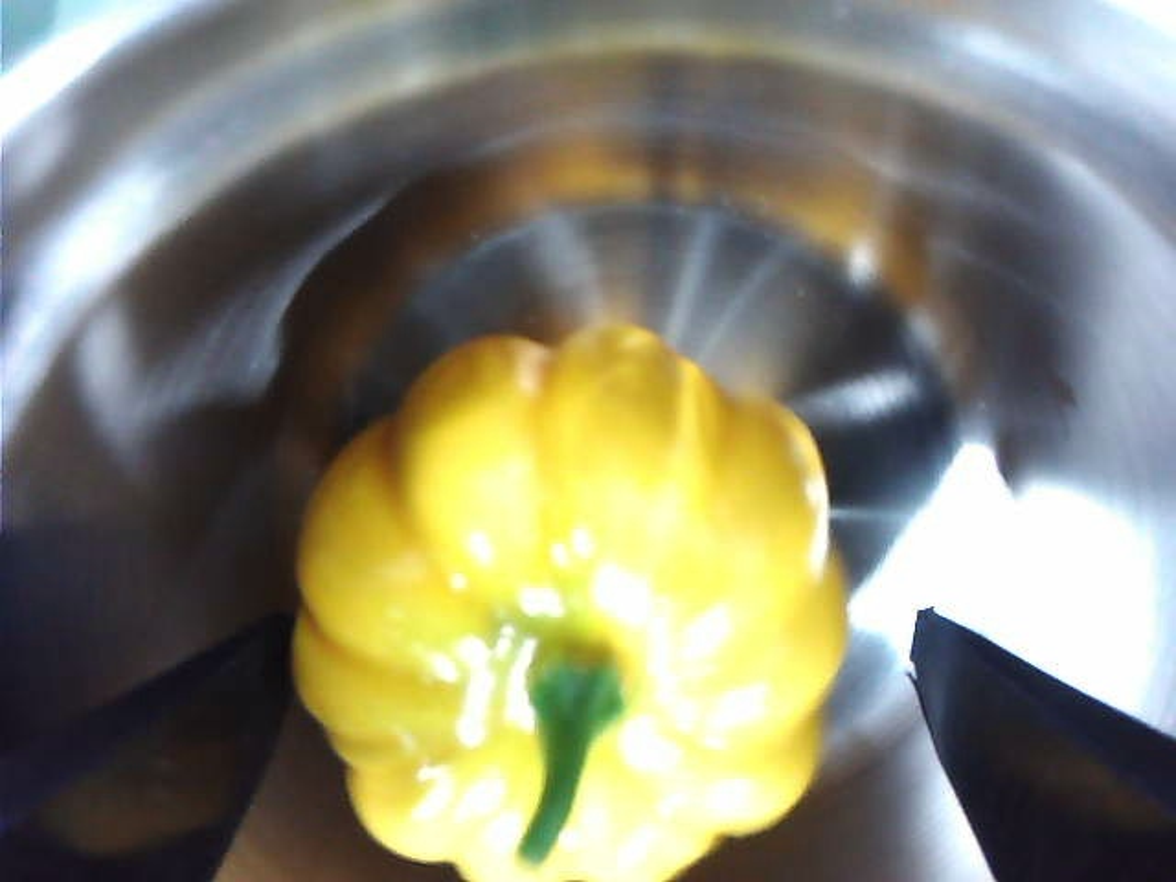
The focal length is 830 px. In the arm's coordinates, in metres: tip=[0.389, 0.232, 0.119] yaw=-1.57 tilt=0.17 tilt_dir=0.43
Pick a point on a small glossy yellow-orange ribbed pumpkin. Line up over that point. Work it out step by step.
Small glossy yellow-orange ribbed pumpkin: pixel (570, 607)
Spot straight below the gripper: (609, 637)
Offset right in the image ≈ -0.003 m
Offset up in the image ≈ 0.016 m
Image right, in the arm's axes = (cos(yaw), sin(yaw)) = (cos(-1.57), sin(-1.57)) = (0.001, -1.000)
Image up, in the arm's axes = (-sin(yaw), cos(yaw)) = (1.000, 0.001)
Move = offset right × image right + offset up × image up = -0.003 × (0.001, -1.000) + 0.016 × (1.000, 0.001) = (0.016, 0.003) m
Target = tip + move = (0.389, 0.232) + (0.016, 0.003) = (0.405, 0.235) m
Distance to move = √(0.016² + 0.003²) = 0.016 m
Lined up before the move (within 0.02 m)? 0.016 < 0.02, so yes
